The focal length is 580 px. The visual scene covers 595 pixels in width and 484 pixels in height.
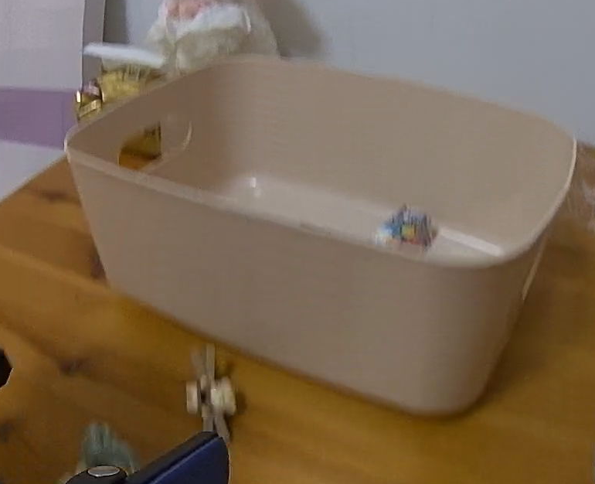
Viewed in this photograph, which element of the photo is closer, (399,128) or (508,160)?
(508,160)

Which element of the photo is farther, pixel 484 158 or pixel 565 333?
pixel 484 158

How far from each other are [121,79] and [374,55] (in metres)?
0.298

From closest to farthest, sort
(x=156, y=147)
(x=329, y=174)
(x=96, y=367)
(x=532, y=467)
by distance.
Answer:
(x=532, y=467) < (x=96, y=367) < (x=329, y=174) < (x=156, y=147)

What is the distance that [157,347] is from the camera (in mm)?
363

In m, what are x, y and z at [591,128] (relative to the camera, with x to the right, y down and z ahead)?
(0.330, -0.138, 0.593)

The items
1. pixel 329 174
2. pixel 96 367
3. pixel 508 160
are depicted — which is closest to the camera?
pixel 96 367

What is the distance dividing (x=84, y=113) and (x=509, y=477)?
21.79 inches

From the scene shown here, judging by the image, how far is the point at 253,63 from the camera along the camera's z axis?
46.2 cm

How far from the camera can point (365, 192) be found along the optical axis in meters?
0.466

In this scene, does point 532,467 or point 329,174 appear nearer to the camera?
point 532,467

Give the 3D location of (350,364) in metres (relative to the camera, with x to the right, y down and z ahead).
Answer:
(0.027, 0.063, 0.294)

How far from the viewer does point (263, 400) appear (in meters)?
0.323

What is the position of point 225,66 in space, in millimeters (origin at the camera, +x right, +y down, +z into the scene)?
(-64, -144, 464)

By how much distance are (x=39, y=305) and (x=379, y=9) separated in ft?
1.598

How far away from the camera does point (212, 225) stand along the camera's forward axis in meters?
0.280

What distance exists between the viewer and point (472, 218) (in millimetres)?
423

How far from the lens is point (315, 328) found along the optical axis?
0.289 meters

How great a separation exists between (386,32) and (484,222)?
33.4 cm

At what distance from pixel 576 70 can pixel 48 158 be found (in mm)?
759

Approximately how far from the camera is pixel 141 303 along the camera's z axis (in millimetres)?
385

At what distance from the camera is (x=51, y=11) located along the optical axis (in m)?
0.754

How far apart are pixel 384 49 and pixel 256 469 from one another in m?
0.531
